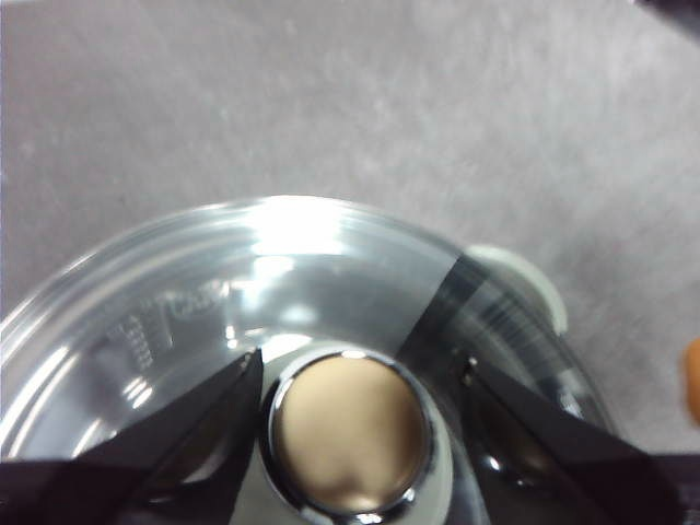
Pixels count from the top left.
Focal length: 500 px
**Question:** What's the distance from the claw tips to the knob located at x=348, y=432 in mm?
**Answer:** 18 millimetres

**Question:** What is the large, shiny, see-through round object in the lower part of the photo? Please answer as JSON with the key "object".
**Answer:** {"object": "glass lid"}

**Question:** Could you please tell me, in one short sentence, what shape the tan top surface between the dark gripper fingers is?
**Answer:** It is round, like a disc.

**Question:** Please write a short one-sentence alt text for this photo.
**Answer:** A robot gripper's dark fingers close around the knob of a clear glass lid resting on a grey surface.

